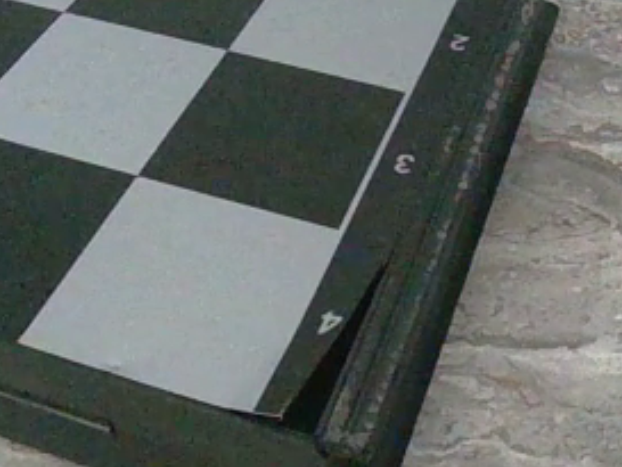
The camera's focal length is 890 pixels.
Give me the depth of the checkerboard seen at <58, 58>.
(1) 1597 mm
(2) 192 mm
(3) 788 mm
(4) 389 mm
(2)
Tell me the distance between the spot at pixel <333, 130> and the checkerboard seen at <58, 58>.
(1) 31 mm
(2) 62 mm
(2)
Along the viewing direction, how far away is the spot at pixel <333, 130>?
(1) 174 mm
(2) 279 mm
(1)
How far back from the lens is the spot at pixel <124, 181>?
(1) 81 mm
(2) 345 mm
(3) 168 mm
(3)
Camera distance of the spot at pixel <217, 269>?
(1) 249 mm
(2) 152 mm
(2)
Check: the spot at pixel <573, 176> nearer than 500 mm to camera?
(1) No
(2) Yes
(2)
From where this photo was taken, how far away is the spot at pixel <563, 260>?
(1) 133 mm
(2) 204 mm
(2)
